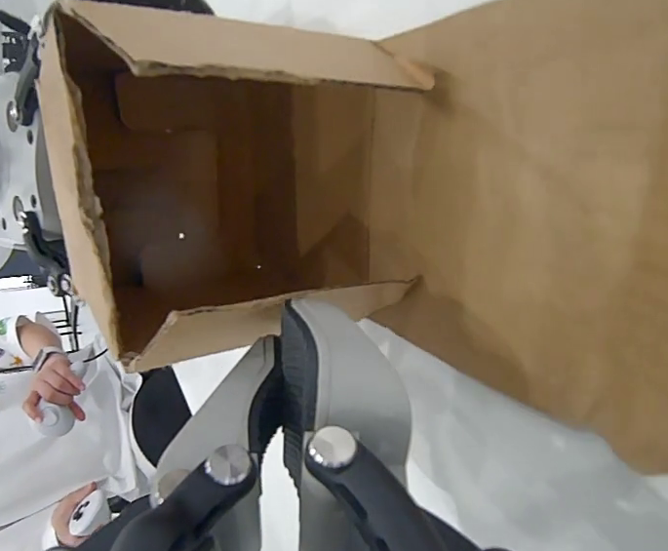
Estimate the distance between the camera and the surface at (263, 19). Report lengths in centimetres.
Approximately 18 centimetres.
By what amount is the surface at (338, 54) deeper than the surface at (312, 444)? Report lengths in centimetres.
Approximately 3 centimetres.
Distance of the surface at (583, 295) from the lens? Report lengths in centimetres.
Approximately 9 centimetres.
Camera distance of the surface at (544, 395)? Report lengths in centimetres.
Approximately 10 centimetres.
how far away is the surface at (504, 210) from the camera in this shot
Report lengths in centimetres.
Approximately 10 centimetres.
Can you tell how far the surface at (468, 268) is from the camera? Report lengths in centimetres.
Approximately 11 centimetres.
